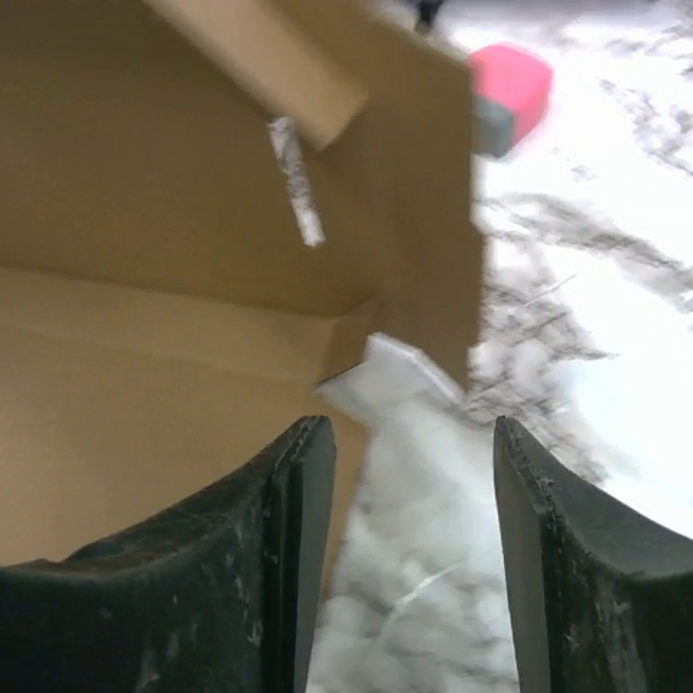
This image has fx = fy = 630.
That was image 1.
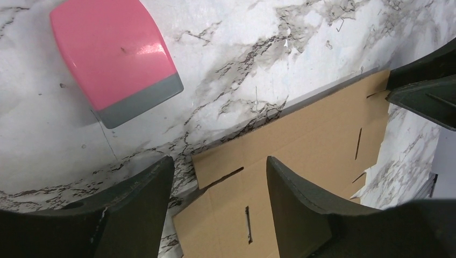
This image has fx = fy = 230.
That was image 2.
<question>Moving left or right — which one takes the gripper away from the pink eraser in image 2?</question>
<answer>right</answer>
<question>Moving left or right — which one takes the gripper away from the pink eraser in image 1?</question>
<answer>left</answer>
